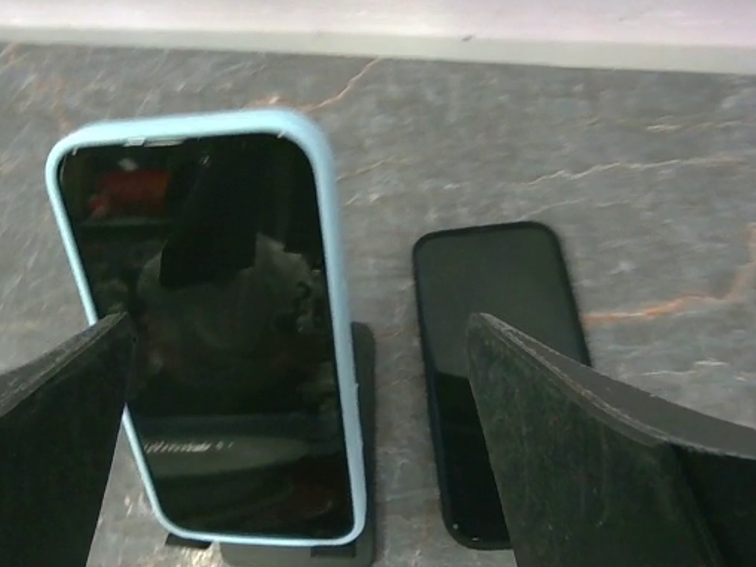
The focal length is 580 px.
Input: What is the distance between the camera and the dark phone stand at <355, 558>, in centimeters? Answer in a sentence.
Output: In this image, the depth of the dark phone stand at <355, 558> is roughly 25.2 centimeters.
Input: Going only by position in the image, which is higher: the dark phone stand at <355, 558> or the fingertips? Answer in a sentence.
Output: In the image, the fingertips appear higher than the dark phone stand at <355, 558>.
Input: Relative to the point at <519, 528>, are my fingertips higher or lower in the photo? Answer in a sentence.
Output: The fingertips are higher in the photo.
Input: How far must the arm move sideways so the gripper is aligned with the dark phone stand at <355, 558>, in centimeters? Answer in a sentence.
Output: The horizontal offset in the image from the tool tip to the dark phone stand at <355, 558> is 2.3 centimeters to the right.
